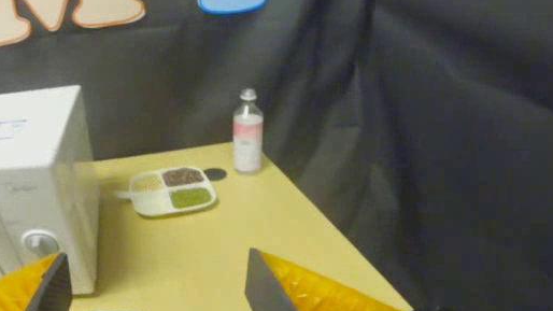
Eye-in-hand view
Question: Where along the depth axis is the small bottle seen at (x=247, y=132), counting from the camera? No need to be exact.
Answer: 0.69 meters

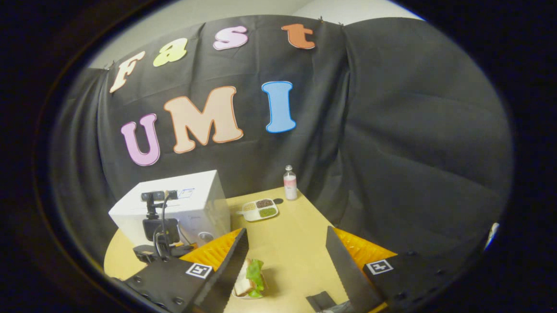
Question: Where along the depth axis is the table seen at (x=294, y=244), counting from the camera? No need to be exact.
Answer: 0.44 meters

